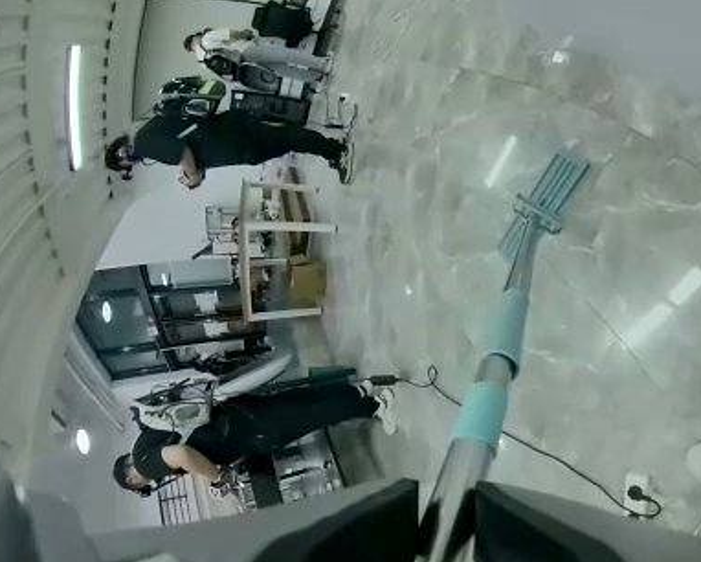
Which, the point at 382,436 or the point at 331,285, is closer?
the point at 382,436

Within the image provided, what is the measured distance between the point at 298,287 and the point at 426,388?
1.883 meters

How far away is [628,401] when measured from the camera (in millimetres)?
366

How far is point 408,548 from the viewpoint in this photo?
0.244ft

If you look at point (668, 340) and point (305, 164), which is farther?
point (305, 164)

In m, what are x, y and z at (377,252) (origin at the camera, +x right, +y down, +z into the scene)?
(0.150, -0.168, 1.664)

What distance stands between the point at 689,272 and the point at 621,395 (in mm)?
317

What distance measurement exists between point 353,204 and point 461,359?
4.751 feet

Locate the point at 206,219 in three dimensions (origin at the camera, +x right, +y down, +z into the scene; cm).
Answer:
(-249.9, -109.5, 496.8)

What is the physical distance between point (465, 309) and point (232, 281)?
5.867 m

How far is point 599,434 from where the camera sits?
16.40 inches

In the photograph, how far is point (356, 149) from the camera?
2.038 metres

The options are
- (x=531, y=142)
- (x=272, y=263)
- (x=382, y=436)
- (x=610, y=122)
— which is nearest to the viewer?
(x=610, y=122)

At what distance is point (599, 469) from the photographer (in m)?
0.393

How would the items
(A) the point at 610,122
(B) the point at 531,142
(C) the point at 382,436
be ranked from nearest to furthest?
(A) the point at 610,122 < (B) the point at 531,142 < (C) the point at 382,436

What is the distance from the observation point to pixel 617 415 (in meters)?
0.383

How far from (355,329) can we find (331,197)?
4.130 feet

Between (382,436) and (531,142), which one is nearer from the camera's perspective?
(531,142)

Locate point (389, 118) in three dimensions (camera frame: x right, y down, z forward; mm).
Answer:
(176, -939, 1558)

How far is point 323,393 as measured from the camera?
1525 millimetres

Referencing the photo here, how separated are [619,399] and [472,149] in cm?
92.7

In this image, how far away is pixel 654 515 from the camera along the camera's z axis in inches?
8.77

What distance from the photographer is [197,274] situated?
5.766 meters
